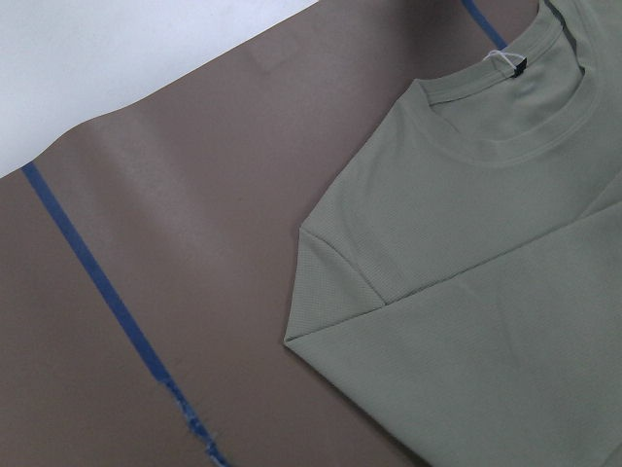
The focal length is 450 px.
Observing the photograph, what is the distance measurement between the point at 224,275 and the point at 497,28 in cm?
33.2

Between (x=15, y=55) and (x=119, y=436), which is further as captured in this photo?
(x=15, y=55)

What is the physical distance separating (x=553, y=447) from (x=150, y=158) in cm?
37.7

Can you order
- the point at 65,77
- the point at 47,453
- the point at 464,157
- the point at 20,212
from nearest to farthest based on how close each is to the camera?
1. the point at 47,453
2. the point at 20,212
3. the point at 464,157
4. the point at 65,77

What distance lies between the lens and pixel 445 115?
1.281 feet

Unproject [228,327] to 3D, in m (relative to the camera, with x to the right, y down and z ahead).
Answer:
(-0.062, 0.068, 0.337)

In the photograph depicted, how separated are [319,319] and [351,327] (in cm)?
2.5

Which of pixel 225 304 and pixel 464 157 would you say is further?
pixel 464 157

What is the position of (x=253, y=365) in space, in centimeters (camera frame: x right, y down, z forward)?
(-4.3, 9.5, 33.2)

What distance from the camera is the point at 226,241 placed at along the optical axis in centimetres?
35.1

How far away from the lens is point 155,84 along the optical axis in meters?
0.488

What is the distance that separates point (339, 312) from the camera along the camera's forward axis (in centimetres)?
34.5

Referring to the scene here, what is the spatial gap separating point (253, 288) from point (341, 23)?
0.808 ft

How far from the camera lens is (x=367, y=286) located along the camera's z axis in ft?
1.152

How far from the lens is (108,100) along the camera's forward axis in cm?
47.9

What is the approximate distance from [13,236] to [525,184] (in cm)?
40.9

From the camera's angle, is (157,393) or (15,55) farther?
(15,55)

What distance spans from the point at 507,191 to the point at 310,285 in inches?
7.24

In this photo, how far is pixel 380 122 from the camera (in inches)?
15.16

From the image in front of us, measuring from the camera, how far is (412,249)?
0.361 m

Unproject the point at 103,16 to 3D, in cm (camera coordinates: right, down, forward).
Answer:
(-23.2, -24.6, 50.3)

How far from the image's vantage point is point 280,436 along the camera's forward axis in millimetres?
322

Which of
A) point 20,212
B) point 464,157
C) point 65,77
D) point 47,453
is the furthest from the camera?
point 65,77
